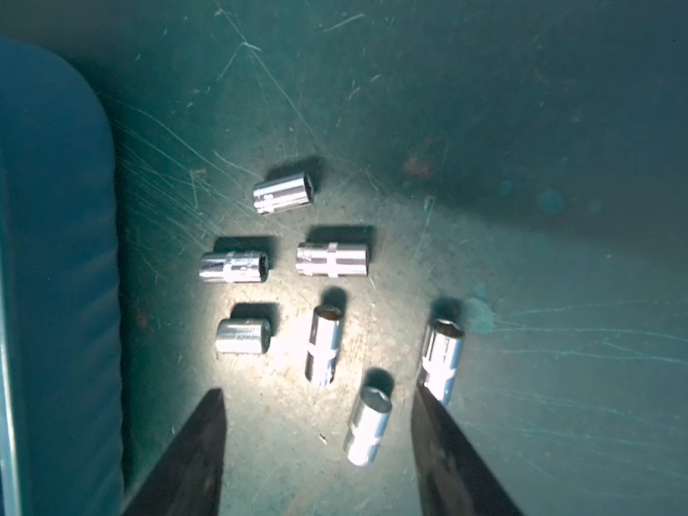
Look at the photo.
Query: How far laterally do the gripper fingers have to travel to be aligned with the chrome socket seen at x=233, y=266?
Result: 3 cm left
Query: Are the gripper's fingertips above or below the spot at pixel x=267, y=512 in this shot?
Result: above
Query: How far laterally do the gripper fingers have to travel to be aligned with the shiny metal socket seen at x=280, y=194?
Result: 1 cm left
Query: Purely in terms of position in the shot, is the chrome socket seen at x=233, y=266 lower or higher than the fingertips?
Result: higher
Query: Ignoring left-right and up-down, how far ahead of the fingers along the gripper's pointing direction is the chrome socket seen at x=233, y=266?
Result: about 7 cm
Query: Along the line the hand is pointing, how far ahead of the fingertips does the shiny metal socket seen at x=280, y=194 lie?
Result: about 7 cm
